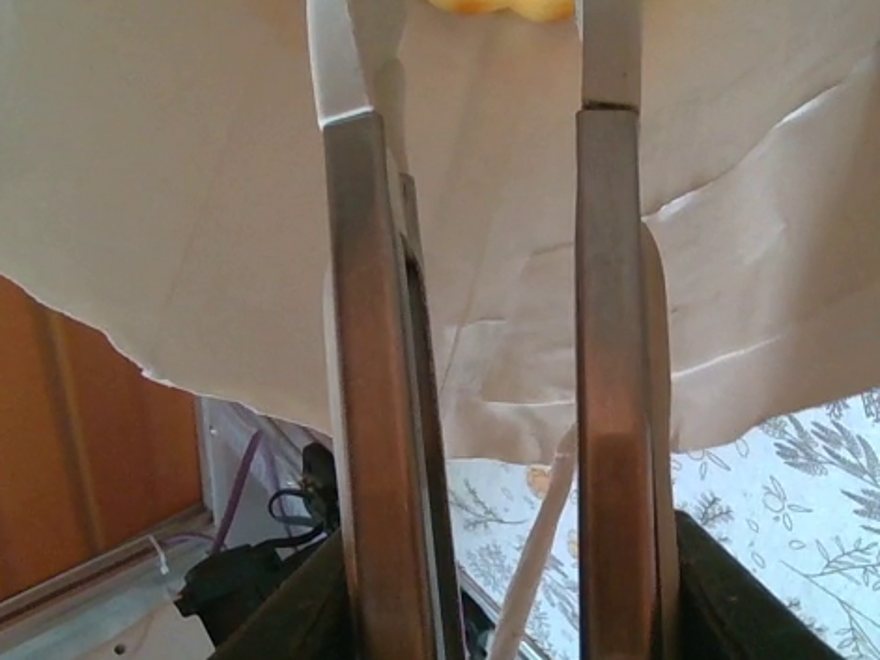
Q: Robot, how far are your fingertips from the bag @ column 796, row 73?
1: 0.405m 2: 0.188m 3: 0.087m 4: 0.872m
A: 2
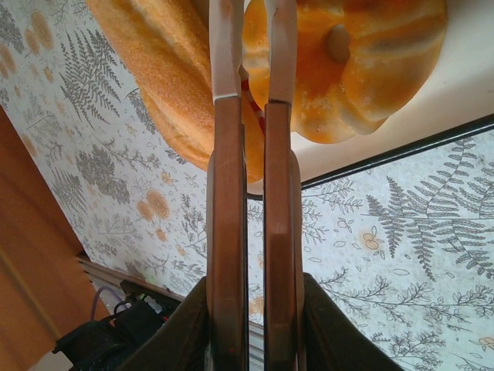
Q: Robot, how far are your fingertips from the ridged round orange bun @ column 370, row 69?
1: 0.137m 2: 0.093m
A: 2
